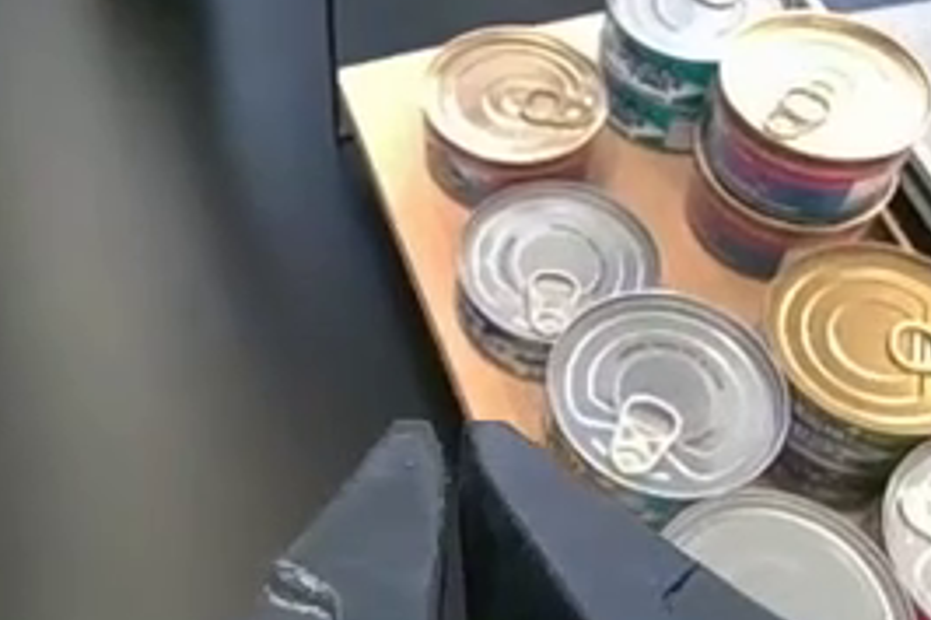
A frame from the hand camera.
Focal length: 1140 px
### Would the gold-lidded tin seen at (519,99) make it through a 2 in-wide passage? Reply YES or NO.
NO

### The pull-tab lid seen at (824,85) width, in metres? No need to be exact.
About 0.08 m, judging by the image.

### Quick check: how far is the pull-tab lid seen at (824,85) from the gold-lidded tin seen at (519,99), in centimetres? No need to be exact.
About 13 cm.

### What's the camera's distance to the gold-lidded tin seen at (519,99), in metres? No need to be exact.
Looks like 0.52 m.

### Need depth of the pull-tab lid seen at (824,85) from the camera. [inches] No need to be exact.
Estimated at 18 in.

